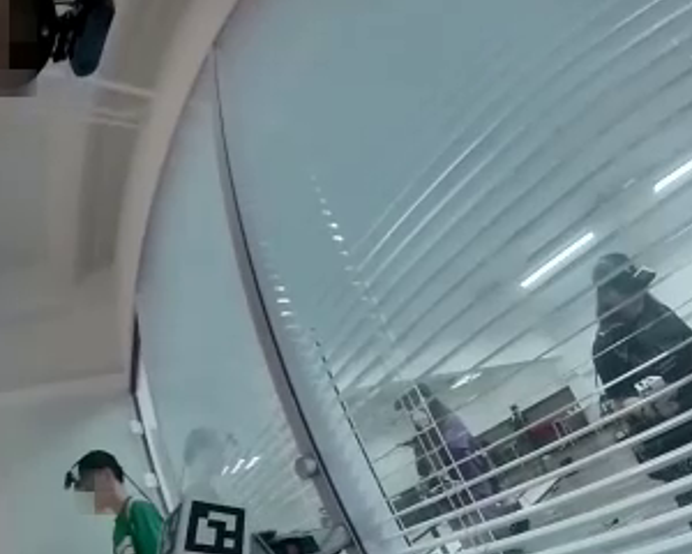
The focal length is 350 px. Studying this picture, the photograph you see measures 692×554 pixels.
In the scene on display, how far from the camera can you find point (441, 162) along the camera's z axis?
30.6 cm

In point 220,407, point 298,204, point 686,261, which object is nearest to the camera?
point 686,261

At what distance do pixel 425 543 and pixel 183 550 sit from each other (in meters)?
0.22

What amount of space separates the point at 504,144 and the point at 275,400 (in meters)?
0.40

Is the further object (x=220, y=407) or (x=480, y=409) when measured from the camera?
(x=220, y=407)

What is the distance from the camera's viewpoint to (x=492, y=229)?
262 millimetres

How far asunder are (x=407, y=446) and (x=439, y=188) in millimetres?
237

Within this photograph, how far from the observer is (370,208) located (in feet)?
1.20

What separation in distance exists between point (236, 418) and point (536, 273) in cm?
54.0

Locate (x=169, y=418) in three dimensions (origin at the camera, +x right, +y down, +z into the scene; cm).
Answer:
(-53.2, 36.6, 98.4)

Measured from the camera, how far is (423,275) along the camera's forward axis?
0.31m

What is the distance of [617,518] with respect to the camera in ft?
0.48

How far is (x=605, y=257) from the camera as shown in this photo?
0.631 ft

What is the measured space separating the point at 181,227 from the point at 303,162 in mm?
502

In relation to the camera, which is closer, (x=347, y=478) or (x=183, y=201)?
(x=347, y=478)

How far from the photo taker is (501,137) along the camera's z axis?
0.26 meters

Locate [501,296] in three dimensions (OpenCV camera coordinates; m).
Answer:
(0.115, 0.011, 0.247)

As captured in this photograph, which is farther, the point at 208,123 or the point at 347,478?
the point at 208,123

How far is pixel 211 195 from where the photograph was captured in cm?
70.0

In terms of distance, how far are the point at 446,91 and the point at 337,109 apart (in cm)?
15.6

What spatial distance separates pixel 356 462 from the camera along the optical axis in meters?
0.34

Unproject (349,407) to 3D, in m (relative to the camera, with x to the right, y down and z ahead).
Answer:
(-0.002, 0.134, 0.357)

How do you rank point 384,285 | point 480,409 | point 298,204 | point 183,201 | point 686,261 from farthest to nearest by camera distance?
point 183,201 → point 298,204 → point 384,285 → point 480,409 → point 686,261
